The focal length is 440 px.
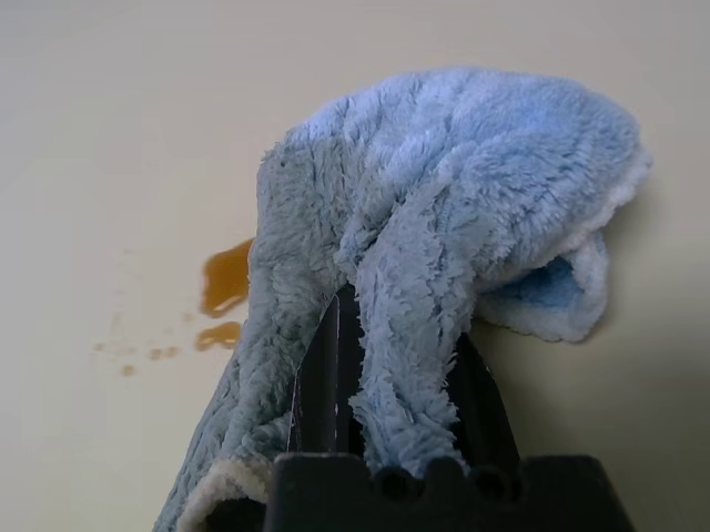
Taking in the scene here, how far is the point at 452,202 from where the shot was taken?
106 millimetres

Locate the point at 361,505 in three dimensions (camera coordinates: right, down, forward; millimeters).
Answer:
(2, 32, 57)

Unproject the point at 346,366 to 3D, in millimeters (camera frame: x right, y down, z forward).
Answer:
(0, 21, 91)

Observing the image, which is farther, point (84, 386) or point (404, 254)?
point (84, 386)

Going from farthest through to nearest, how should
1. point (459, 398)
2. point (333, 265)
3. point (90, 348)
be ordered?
1. point (90, 348)
2. point (333, 265)
3. point (459, 398)

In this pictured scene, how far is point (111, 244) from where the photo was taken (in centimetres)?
20.4

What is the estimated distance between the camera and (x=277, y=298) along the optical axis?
11.8 cm

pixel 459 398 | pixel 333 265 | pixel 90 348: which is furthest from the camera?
pixel 90 348

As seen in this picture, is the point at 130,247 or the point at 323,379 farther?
the point at 130,247

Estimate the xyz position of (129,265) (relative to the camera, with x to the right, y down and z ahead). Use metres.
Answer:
(-0.097, 0.000, 0.192)

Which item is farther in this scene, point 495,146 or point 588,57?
point 588,57

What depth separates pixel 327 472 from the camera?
61 millimetres

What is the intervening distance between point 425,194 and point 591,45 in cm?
11.4

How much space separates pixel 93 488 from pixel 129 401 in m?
0.028

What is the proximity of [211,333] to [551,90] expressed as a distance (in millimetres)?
134

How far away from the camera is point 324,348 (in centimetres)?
9.8

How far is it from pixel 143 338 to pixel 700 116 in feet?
0.679

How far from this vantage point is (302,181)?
0.423ft

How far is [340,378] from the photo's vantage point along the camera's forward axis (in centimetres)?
8.8

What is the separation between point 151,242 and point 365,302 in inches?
5.21

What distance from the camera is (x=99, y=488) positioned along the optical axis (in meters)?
0.142

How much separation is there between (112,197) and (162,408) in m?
0.124

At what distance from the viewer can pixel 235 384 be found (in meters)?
0.106
